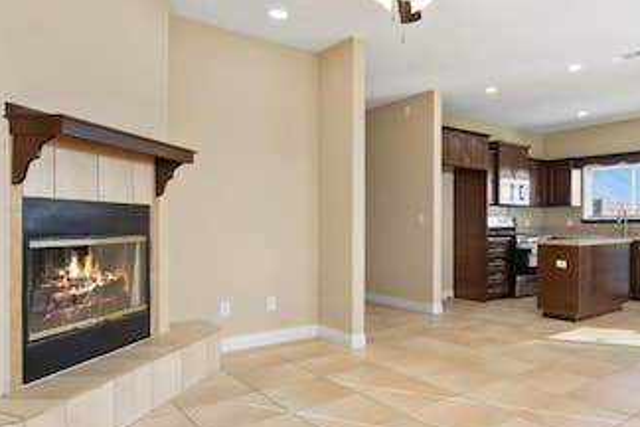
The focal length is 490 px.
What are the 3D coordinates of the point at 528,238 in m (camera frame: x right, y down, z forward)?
(3.34, 0.40, 7.28)

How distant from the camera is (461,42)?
4.56 meters

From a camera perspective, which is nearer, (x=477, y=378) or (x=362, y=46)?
(x=477, y=378)

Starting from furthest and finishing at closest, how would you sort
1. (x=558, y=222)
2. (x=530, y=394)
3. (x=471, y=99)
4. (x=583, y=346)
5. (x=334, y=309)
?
(x=558, y=222) > (x=471, y=99) > (x=334, y=309) > (x=583, y=346) > (x=530, y=394)

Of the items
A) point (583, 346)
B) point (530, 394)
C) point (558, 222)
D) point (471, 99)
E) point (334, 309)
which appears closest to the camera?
point (530, 394)

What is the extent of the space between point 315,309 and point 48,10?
316 centimetres

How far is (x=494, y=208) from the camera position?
761 centimetres

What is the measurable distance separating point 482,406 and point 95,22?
3.35 metres

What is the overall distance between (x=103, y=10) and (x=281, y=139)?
1808 millimetres

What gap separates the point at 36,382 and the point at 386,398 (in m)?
1.87

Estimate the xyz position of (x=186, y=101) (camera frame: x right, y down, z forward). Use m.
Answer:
(-1.02, -0.92, 4.54)

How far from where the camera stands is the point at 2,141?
111 inches

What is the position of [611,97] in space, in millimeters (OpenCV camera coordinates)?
(3964, -1584, 6010)

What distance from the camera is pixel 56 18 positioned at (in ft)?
10.5

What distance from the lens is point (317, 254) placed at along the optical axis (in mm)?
5107

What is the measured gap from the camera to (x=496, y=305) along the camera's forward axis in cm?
654

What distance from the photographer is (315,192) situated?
5118 millimetres

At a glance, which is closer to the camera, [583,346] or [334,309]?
[583,346]

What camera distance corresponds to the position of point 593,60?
4730 millimetres

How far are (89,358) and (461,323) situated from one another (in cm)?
367

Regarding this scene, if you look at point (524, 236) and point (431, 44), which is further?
point (524, 236)

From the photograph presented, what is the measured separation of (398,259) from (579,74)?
10.8 ft

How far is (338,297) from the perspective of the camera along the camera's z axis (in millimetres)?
4782
